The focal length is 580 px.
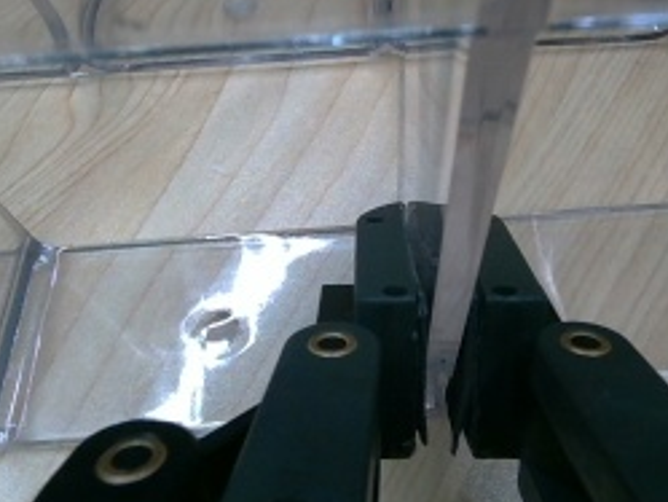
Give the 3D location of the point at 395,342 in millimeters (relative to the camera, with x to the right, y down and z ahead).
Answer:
(9, 13, 80)

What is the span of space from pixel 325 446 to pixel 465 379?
0.03 meters

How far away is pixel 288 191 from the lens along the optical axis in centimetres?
13.6

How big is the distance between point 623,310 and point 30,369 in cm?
11.9

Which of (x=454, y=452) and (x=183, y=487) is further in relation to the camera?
(x=454, y=452)

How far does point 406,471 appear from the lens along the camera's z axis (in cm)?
10.1

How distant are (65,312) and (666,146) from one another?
14.1 centimetres

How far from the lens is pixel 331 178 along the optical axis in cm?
13.8

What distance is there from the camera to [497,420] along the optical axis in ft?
0.26

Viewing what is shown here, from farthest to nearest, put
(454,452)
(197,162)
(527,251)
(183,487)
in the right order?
(197,162) → (527,251) → (454,452) → (183,487)

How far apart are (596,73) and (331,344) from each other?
4.61 inches

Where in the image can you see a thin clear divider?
(494, 111)

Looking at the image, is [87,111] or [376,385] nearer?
[376,385]

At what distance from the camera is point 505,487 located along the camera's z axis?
0.10 meters

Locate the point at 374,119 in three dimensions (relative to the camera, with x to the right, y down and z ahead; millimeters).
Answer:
(10, -33, 147)

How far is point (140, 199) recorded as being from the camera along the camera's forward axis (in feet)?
0.46

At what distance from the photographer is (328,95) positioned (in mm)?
152

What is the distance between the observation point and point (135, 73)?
0.529 ft
